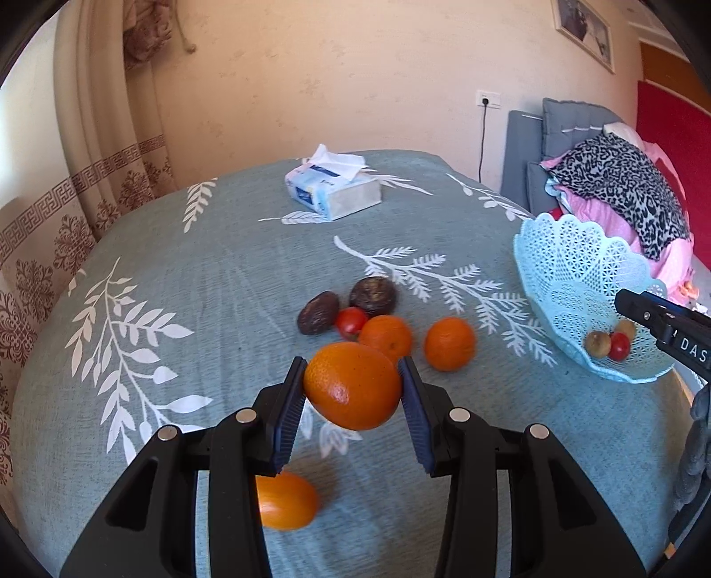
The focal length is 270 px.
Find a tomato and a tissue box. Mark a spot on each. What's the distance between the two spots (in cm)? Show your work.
Tomato: at (351, 319), depth ≈ 20.9 cm
Tissue box: at (317, 187), depth ≈ 34.7 cm
Difference in the image plane ≈ 16.9 cm
Depth difference = 34.7 - 20.9 = 13.8 cm
Straight-line distance = √(difference in the image plane² + depth difference²) = √(16.9² + 13.8²) = 21.8 cm
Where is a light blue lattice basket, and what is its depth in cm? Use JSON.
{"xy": [573, 270], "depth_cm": 24.5}
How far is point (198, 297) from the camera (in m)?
0.262
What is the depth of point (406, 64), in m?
0.870
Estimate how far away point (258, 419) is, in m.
0.072
